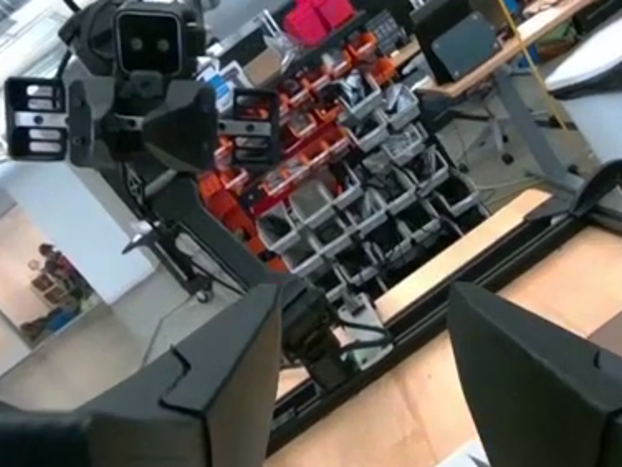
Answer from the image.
Q: the depth at point (103, 33)? (in cm)
A: Roughly 38.2 cm
Q: Tell me which of point (533, 164) and point (338, 196) is more distant from the lens.
A: Point (533, 164)
Q: the depth at point (234, 219)? (in cm)
A: Roughly 261.3 cm
Q: With point (103, 159) as zero, what's the depth of point (602, 245)? (in cm)
A: Roughly 25.7 cm
